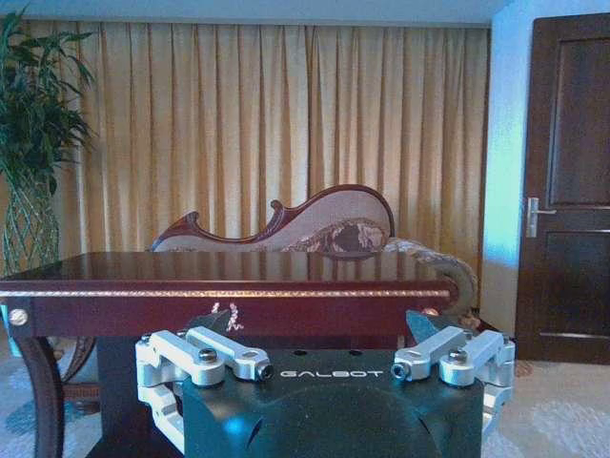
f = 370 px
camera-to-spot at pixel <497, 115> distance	2.58 m
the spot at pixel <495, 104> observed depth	2.61 m
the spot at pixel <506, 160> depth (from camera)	2.46 m
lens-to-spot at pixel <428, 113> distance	3.10 m
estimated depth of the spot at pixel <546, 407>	1.78 m
